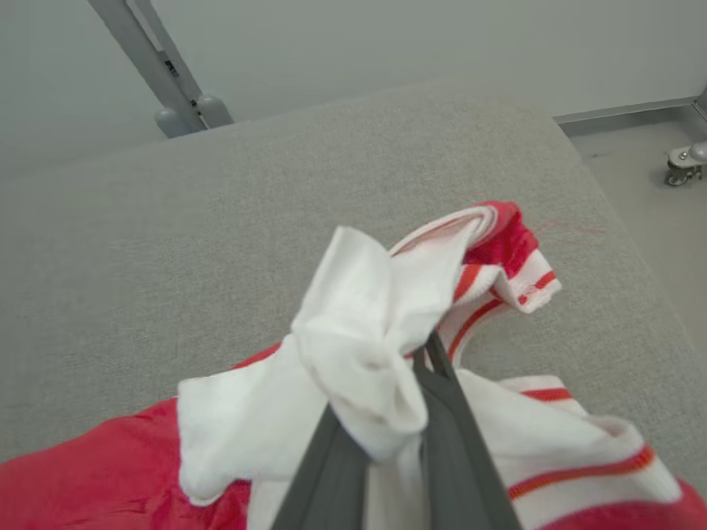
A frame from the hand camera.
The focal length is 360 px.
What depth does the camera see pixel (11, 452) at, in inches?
Around 8.8 inches.
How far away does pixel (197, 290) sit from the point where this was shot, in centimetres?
About 26.7 centimetres from the camera.
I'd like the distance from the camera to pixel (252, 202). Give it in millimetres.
About 308 millimetres.
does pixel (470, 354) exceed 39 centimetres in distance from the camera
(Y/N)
N
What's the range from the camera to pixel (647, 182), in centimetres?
I'd say 72.1 centimetres.
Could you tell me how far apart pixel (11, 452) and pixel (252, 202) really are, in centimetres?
That's roughly 22.5 centimetres.
